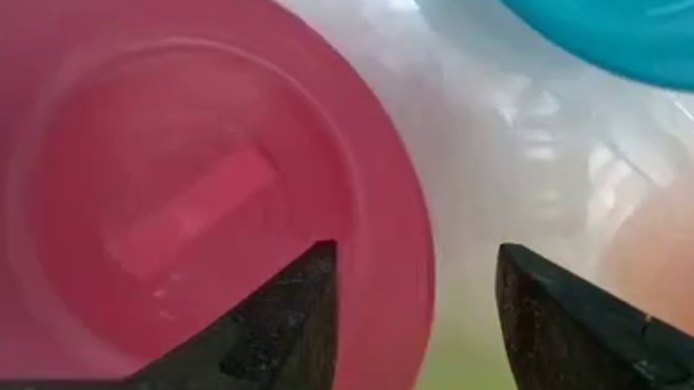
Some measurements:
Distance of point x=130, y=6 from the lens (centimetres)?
~14.4 cm
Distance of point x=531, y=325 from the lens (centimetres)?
~8.4 cm
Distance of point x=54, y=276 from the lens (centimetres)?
~15.8 cm
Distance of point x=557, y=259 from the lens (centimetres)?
~15.8 cm
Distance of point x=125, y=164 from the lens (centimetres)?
~15.4 cm
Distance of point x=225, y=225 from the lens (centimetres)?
~15.7 cm
